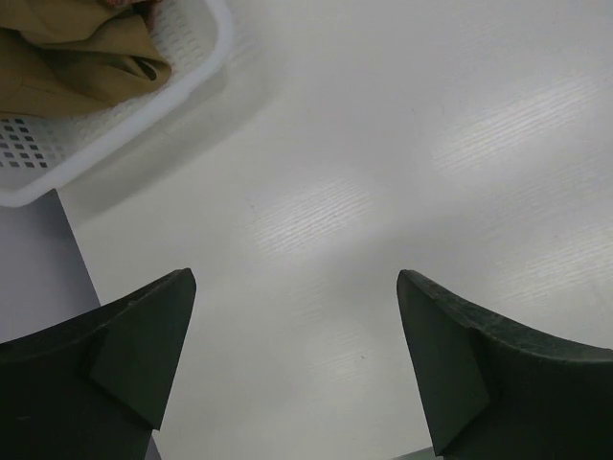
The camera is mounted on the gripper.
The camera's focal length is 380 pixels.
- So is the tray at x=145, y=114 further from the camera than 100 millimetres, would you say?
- yes
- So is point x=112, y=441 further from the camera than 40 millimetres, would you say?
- yes
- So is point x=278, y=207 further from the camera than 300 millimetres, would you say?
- yes
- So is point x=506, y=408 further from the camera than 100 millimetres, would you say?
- no
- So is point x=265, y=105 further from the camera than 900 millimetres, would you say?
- no
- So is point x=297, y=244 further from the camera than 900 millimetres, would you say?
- no
